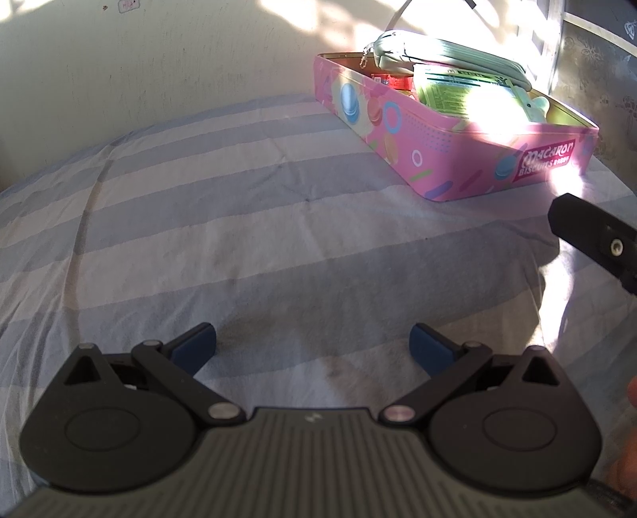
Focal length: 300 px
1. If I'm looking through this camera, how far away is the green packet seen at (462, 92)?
24.5 centimetres.
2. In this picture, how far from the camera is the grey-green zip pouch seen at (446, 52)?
25.1 centimetres.
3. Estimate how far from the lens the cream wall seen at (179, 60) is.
34.3 centimetres.
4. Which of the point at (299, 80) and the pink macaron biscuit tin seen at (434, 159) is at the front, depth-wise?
The pink macaron biscuit tin seen at (434, 159).
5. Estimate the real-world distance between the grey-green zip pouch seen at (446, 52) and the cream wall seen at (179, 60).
36.9 centimetres.
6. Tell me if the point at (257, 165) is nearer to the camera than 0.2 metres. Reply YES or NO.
NO.
